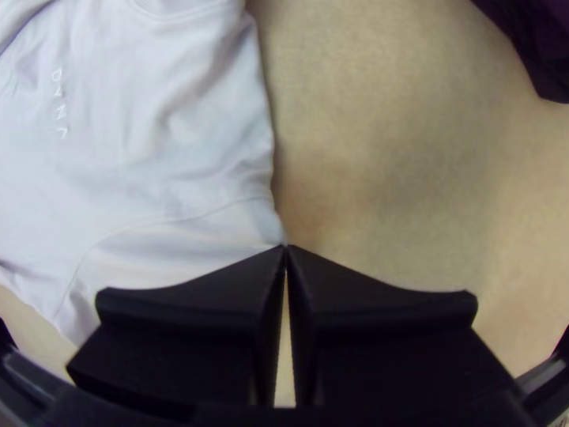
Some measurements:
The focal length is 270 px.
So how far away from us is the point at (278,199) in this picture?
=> 14.6 cm.
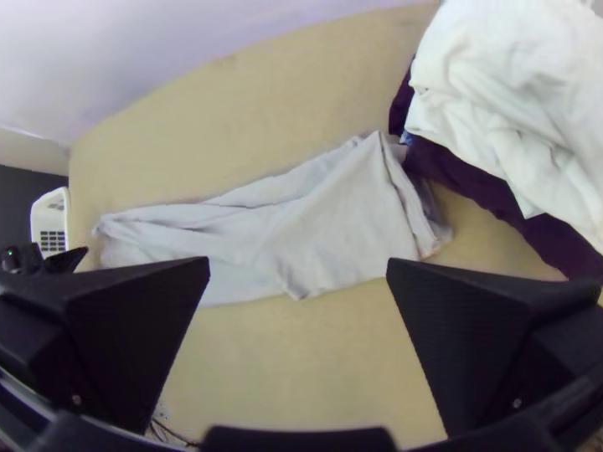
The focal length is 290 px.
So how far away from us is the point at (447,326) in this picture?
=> 6.9 cm.
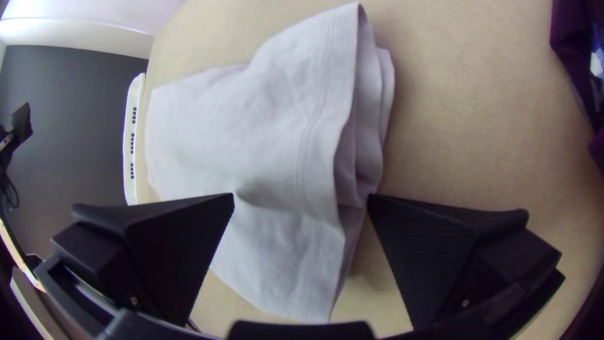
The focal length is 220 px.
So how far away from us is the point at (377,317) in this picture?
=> 11.3 cm.
